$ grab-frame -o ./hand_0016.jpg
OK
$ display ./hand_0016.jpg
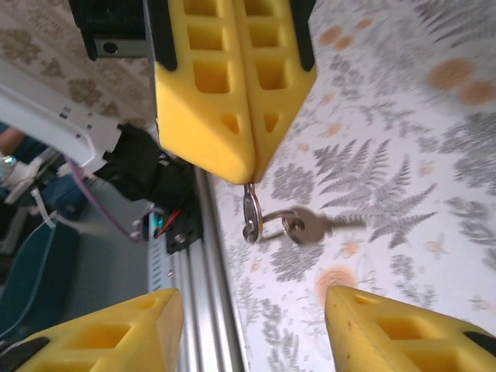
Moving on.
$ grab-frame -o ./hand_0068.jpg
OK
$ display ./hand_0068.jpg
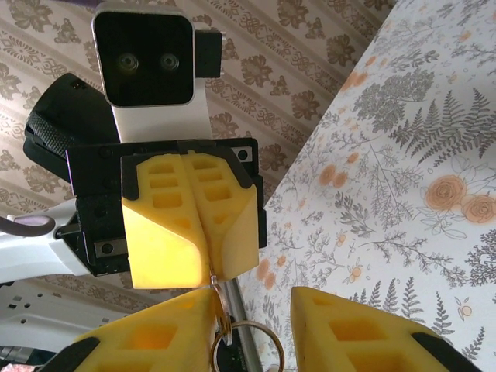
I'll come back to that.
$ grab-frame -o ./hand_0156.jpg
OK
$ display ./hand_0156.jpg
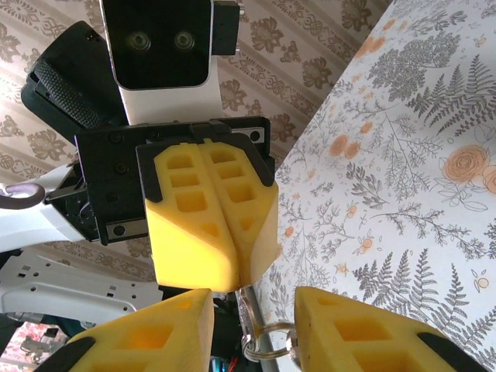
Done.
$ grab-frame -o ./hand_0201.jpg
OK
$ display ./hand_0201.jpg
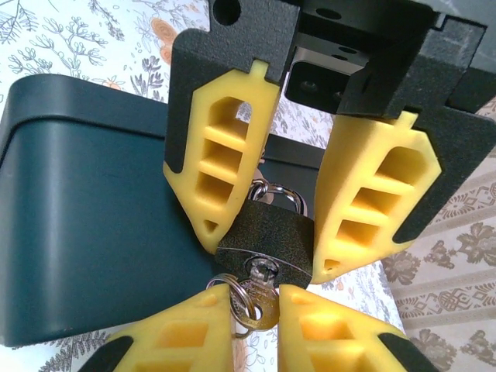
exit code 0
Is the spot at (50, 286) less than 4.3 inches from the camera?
Yes
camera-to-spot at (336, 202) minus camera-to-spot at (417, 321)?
Approx. -17.0 inches
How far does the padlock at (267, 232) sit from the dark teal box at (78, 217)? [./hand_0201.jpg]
Approx. 2.2 inches
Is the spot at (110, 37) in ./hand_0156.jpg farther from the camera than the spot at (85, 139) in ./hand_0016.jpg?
No
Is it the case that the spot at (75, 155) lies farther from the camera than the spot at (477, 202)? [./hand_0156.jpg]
Yes
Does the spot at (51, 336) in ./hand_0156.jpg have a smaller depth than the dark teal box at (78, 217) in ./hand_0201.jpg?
No
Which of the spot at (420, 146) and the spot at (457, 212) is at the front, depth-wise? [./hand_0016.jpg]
The spot at (457, 212)
